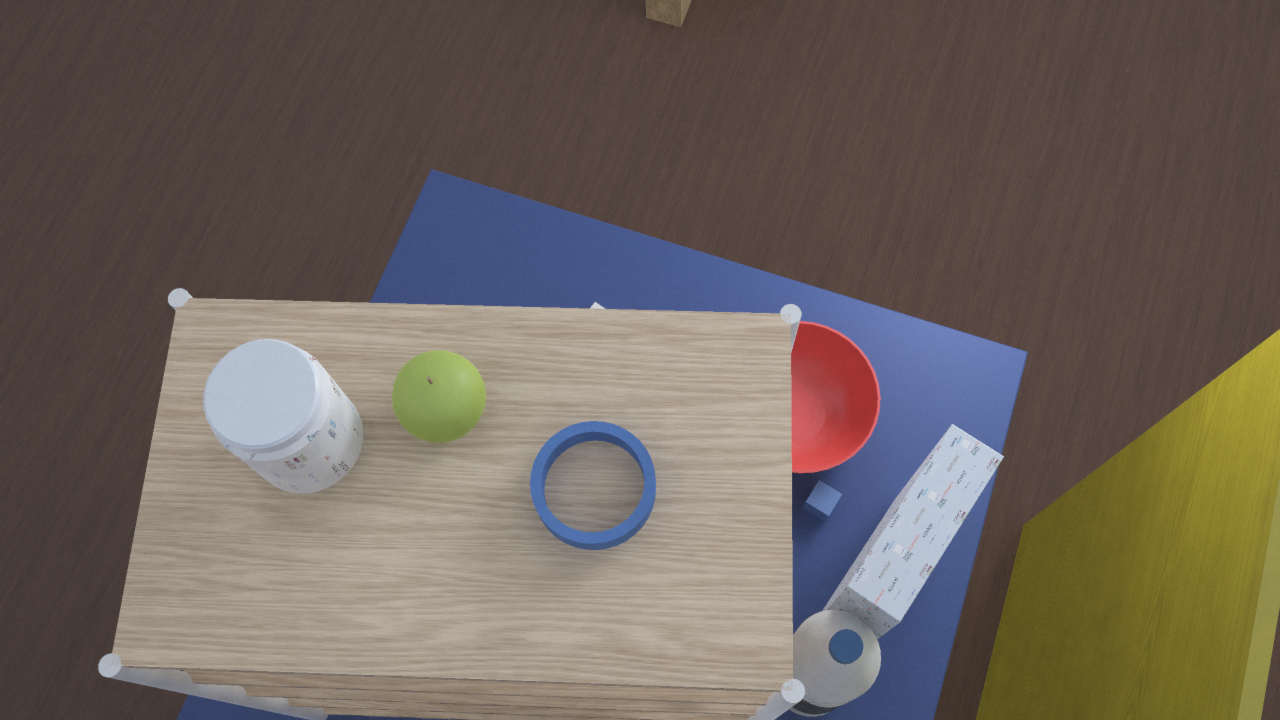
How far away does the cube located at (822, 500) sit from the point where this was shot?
1.42 metres.

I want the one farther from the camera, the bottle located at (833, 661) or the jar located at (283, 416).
The bottle.

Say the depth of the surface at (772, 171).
2.47 metres.

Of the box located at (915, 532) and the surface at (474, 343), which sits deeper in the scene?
The box located at (915, 532).

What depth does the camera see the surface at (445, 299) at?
1.56 metres.

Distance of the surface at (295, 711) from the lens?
1.26 metres.

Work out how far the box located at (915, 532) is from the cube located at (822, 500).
0.30 metres.

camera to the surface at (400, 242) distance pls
1.59 metres.

